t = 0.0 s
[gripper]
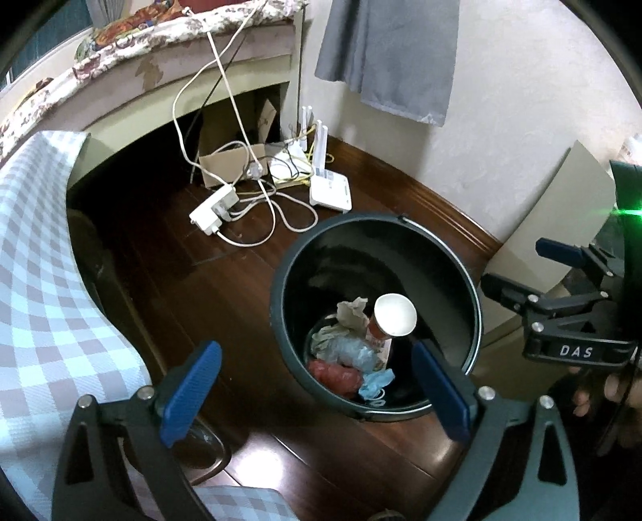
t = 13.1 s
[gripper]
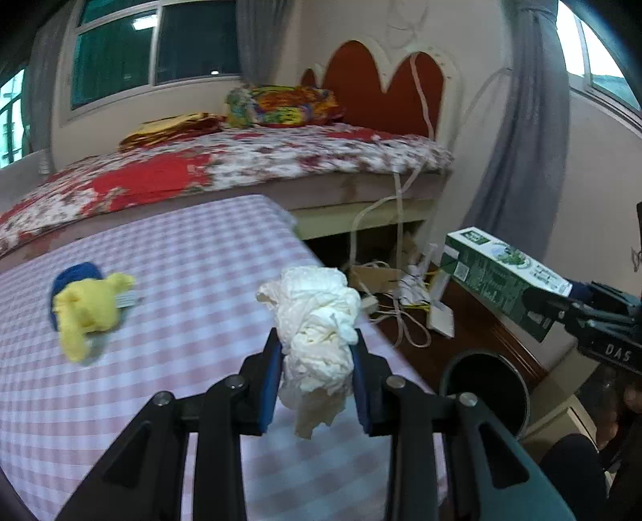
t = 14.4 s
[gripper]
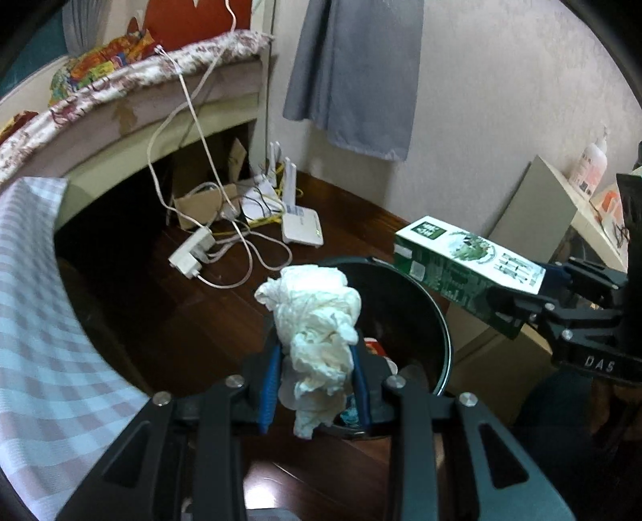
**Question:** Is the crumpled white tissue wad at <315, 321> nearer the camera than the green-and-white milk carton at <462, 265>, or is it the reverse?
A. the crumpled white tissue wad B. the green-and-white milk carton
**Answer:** A

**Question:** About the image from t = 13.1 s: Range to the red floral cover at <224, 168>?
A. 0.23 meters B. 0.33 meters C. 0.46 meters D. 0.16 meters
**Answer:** C

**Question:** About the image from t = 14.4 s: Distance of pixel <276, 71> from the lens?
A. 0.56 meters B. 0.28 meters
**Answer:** A

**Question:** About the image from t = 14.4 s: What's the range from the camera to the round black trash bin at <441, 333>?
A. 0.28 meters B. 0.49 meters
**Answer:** A

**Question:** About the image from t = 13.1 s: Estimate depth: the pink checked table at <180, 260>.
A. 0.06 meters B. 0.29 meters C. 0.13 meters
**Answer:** B

